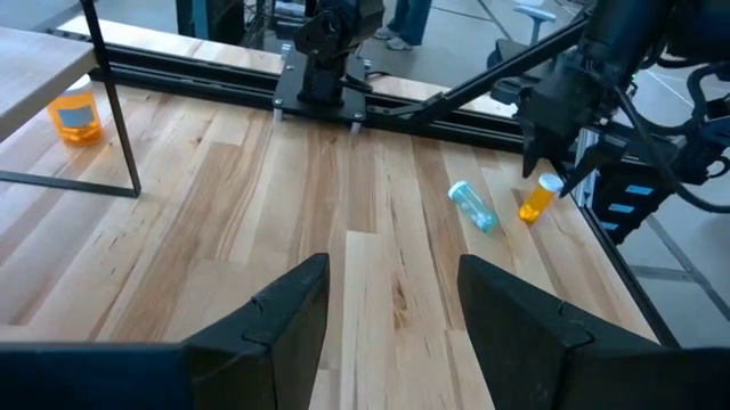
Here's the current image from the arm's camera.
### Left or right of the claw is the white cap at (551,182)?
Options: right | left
right

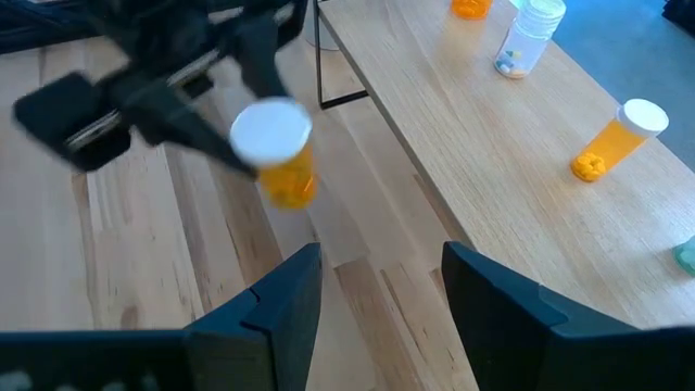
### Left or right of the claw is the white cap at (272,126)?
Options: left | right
left

